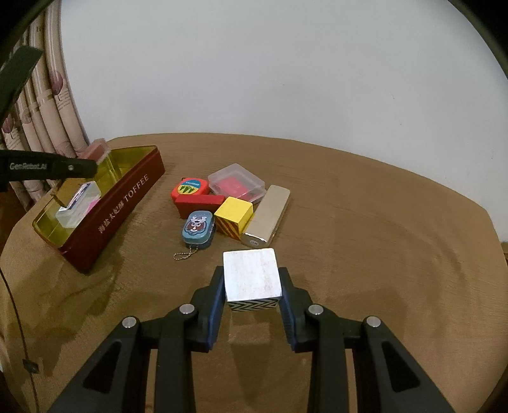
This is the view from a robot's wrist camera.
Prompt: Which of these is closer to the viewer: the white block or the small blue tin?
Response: white block

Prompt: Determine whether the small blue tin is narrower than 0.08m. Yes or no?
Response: Yes.

